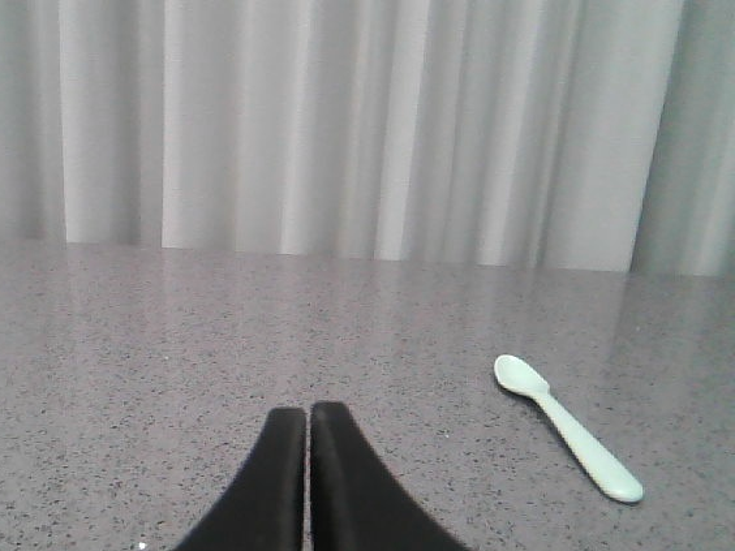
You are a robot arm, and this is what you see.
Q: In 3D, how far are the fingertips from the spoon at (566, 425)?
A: 0.32 m
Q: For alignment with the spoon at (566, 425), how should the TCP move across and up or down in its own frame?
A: 0.16 m right and 0.15 m down
